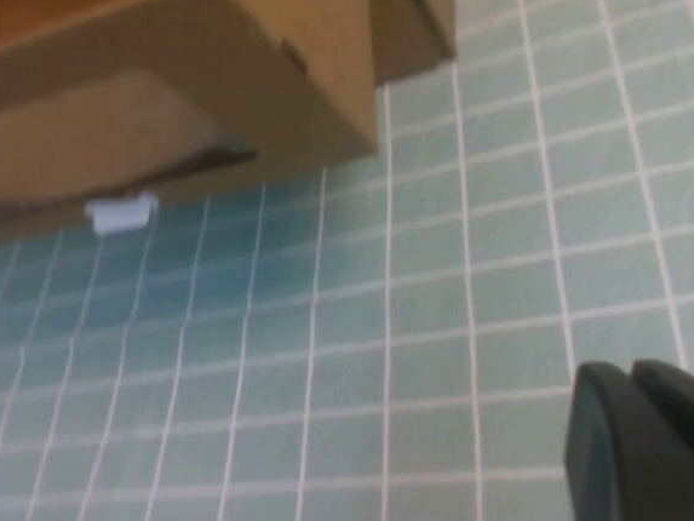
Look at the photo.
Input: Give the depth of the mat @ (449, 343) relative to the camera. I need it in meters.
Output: 0.370
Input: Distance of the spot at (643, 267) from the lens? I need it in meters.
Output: 0.345
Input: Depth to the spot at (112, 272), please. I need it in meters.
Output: 0.518
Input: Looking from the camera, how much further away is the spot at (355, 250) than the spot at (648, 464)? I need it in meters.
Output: 0.361
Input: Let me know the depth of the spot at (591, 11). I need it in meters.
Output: 0.441
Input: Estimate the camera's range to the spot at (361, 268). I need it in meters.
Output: 0.419
